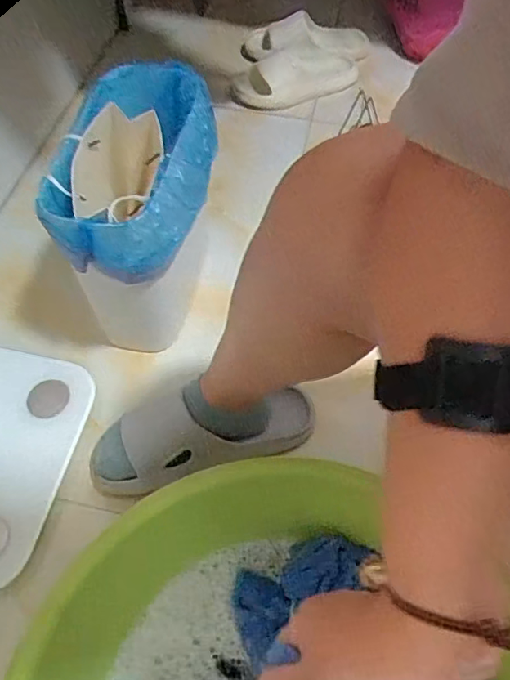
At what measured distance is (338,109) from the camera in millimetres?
1009

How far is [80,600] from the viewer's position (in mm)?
477

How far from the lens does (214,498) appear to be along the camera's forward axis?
52.1 centimetres

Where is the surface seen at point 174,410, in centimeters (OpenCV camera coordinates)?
(-9.8, 8.6, 65.7)

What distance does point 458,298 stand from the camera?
26.7 centimetres

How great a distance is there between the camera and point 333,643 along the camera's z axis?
0.255 metres

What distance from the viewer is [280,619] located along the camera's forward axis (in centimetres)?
56.6

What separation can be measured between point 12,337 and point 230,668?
50.9 cm

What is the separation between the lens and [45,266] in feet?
2.669

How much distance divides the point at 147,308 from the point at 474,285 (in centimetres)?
56.7

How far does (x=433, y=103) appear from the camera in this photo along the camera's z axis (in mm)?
219

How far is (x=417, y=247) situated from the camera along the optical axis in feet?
0.837

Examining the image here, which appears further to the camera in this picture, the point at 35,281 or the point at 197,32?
the point at 197,32

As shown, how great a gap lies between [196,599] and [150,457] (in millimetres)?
164

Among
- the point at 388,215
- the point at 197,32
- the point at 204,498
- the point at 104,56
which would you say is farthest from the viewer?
the point at 104,56

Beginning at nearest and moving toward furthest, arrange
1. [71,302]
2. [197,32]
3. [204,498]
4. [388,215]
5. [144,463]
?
[388,215] → [204,498] → [144,463] → [71,302] → [197,32]

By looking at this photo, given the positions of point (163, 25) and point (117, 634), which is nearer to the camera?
point (117, 634)

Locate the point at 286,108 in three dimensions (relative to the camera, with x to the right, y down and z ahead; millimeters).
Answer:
(63, -461, 1070)

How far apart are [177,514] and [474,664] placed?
331mm

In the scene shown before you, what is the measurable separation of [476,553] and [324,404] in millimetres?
523

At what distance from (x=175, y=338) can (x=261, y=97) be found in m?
0.532

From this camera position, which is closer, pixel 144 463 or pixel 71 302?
pixel 144 463

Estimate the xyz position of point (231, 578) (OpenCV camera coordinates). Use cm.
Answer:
(-2.6, 26.5, 59.7)
